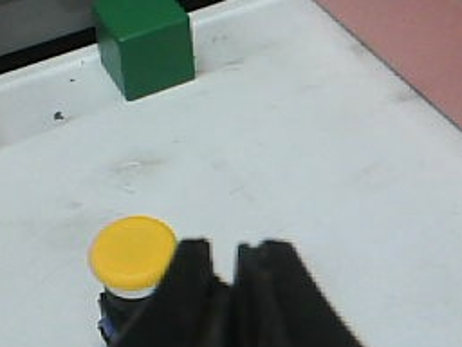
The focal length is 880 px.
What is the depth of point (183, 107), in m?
0.558
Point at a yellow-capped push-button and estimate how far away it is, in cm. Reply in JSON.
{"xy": [132, 250], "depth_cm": 37.3}
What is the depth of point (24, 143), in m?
0.538
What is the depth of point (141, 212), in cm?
49.2
